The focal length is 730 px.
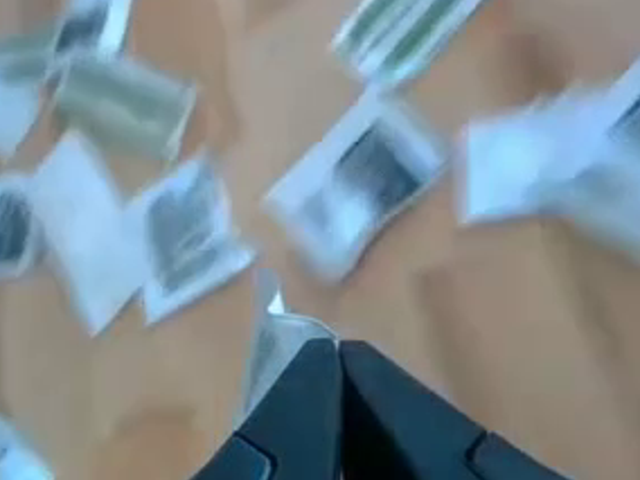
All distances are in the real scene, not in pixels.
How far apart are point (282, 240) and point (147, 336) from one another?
2.55 inches

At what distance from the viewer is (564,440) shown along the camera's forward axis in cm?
19.7

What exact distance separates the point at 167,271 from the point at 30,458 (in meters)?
0.091

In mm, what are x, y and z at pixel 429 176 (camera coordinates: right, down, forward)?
(35, -20, 240)

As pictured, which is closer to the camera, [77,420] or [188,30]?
[77,420]

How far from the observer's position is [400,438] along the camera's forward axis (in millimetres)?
76

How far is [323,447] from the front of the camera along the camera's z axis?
0.072 meters

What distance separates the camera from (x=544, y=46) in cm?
24.0

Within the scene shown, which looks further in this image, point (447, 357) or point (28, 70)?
point (28, 70)

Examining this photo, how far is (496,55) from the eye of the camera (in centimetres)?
24.7

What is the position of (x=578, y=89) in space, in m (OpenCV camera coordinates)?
(0.079, -0.046, 0.230)

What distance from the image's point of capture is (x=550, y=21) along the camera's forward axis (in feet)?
0.794

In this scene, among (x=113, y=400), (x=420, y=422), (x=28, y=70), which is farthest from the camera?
(x=28, y=70)

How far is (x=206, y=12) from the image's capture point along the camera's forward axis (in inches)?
12.56

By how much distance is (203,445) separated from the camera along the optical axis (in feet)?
0.807

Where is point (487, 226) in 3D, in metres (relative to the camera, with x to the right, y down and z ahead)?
(0.051, -0.004, 0.228)

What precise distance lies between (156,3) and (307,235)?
0.154 metres

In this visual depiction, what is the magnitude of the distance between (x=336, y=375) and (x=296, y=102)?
199mm

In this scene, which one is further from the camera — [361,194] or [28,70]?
[28,70]

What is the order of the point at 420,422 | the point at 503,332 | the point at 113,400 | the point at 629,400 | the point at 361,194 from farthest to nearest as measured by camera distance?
the point at 113,400, the point at 361,194, the point at 503,332, the point at 629,400, the point at 420,422

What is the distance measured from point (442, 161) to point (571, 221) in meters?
0.045

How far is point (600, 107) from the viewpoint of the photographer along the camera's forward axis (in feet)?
0.731
